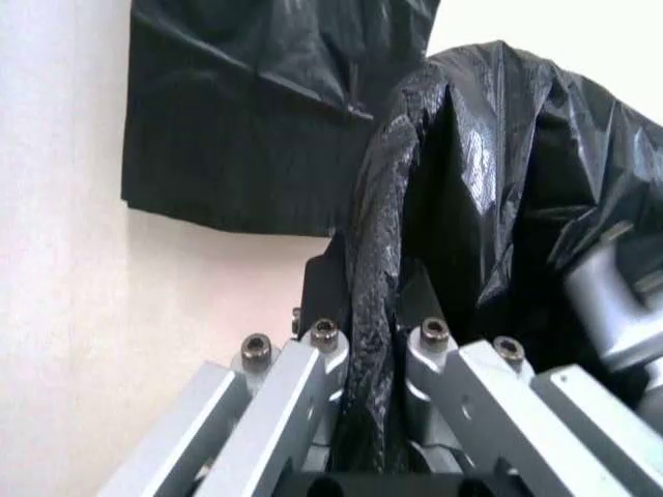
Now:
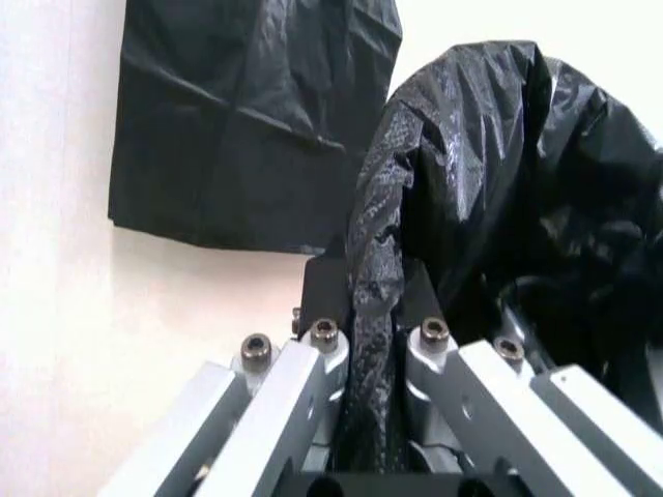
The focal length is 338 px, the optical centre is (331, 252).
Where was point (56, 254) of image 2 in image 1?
[67, 238]
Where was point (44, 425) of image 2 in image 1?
[61, 417]
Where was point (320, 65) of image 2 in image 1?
[352, 25]
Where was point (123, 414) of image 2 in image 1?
[142, 407]
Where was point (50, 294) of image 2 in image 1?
[62, 282]
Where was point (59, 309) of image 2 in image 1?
[73, 297]
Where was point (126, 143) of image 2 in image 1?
[139, 114]
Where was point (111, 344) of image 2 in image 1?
[128, 334]
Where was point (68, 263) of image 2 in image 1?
[81, 248]
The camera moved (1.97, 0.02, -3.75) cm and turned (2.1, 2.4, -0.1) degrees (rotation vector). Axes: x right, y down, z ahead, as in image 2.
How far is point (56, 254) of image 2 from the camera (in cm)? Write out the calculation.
Match in image 1: (67, 238)
Lens distortion: small
Without the rotation = (67, 238) rotated by (-2.1, -2.4, 0.1) degrees = (44, 250)
Disparity in x = 44 − 56 = -12 px
Pixels from centre = 44 − 331 = -287 px
Depth = (focal length × move right − pixels from centre × move ahead) / disparity = (338 × 1.97 − (-287) × (-3.75)) / (-12) = (665.86 − 1076.25) / (-12) = -410.39 / (-12) = 34.2 cm
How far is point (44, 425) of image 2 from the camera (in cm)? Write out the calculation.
Match in image 1: (61, 417)
Lens distortion: small, but non-square pixels can throw off triangulation
Depth ≈ 40.5 cm
